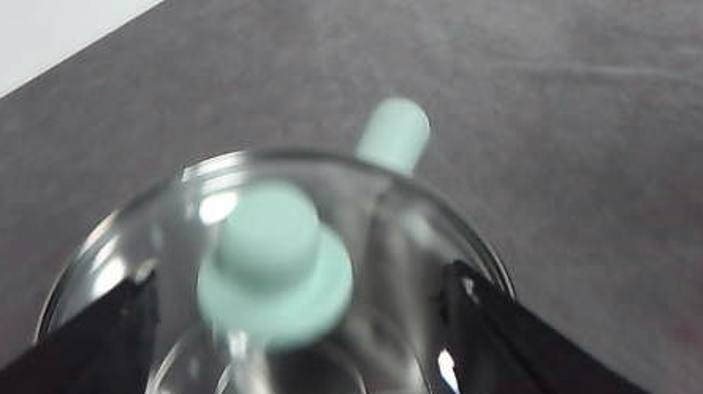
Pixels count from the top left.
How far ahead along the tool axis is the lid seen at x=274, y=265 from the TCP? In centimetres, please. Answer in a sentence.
Counting only the direction the gripper points, the lid seen at x=274, y=265 is ahead of the jaw tips by 8.2 cm.

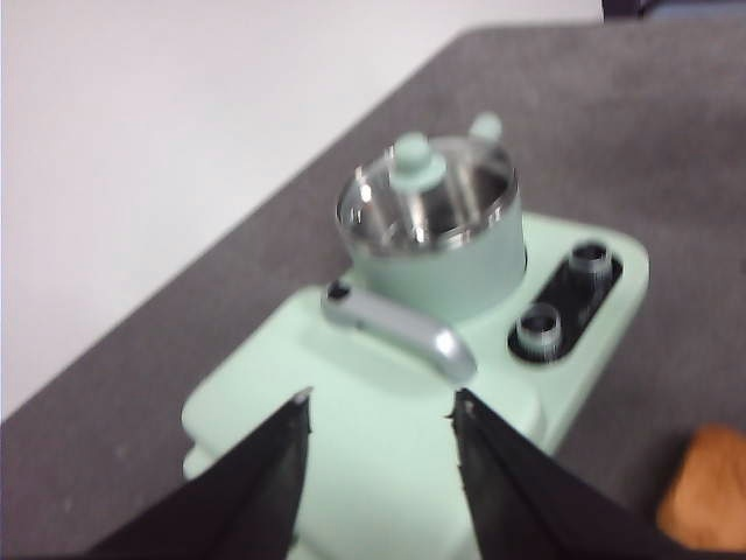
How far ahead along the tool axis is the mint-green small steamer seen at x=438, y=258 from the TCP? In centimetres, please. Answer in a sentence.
Counting only the direction the gripper points, the mint-green small steamer seen at x=438, y=258 is ahead of the jaw tips by 28.1 cm.

